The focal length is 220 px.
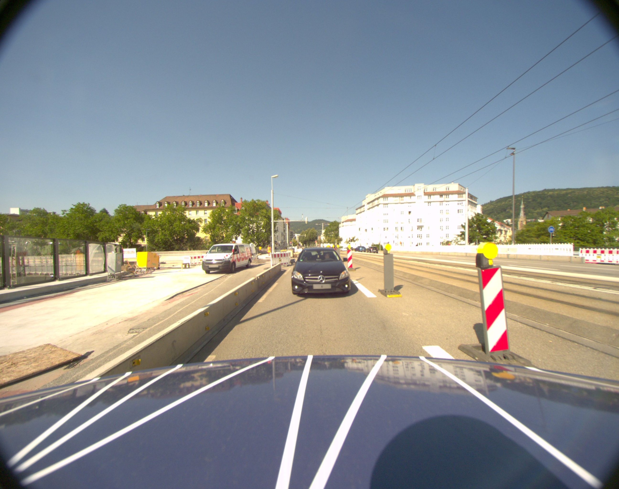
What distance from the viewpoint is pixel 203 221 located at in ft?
235

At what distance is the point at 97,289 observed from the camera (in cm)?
960

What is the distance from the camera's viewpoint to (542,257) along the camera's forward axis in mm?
18436

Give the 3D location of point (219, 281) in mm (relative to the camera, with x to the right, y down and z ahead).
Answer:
(-4971, 1864, 11899)

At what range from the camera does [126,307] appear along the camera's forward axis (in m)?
6.61

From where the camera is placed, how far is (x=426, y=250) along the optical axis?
3842cm

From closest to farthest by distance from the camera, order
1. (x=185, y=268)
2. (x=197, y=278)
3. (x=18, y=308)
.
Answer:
(x=18, y=308), (x=197, y=278), (x=185, y=268)

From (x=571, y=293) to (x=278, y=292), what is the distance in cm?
840

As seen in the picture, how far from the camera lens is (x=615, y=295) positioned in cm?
570

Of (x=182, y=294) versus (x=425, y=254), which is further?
(x=425, y=254)

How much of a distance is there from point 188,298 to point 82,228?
88.7 m

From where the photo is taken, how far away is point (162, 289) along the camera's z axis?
9.44m

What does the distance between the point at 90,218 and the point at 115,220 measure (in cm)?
905

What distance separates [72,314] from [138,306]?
1.40 m

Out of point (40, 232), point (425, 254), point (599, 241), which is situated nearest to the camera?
point (425, 254)

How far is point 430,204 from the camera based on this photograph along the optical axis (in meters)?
77.2

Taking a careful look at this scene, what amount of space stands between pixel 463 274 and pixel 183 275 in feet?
52.1

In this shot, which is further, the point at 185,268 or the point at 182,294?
the point at 185,268

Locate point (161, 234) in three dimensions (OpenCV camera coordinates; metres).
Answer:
(-44.22, -3.65, 64.37)

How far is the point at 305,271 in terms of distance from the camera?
6.48m

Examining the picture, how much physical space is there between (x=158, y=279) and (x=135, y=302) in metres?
6.07

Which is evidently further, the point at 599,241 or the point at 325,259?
the point at 599,241

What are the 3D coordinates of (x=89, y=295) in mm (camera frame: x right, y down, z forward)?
(-8301, 1837, 8165)
